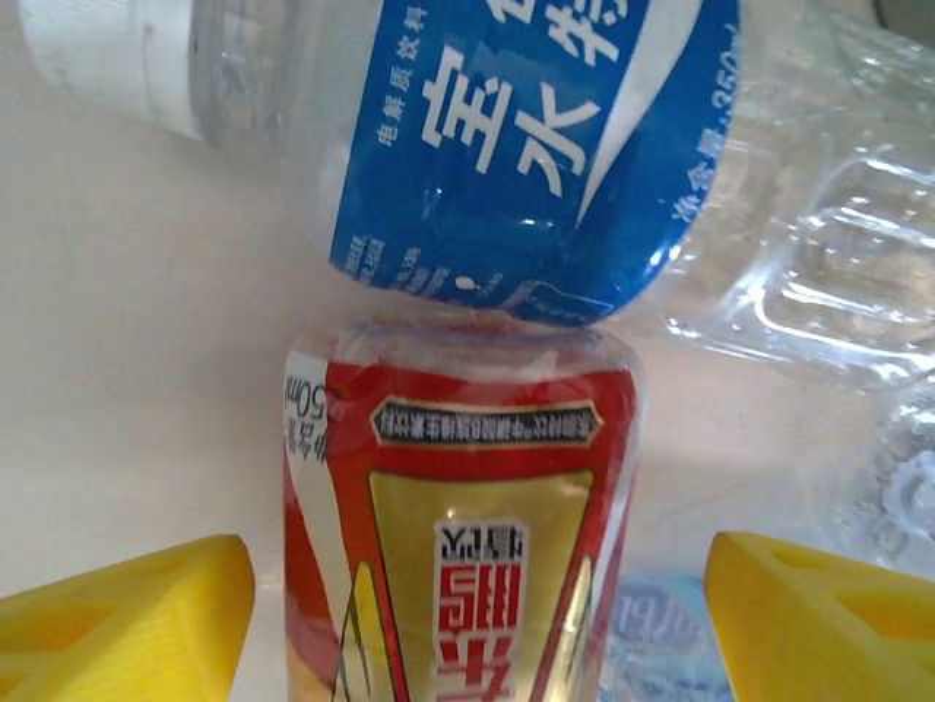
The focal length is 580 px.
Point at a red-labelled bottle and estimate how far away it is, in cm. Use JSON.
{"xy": [460, 483], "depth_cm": 7.8}
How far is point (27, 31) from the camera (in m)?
0.072
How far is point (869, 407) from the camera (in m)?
0.163
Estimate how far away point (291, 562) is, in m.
0.089
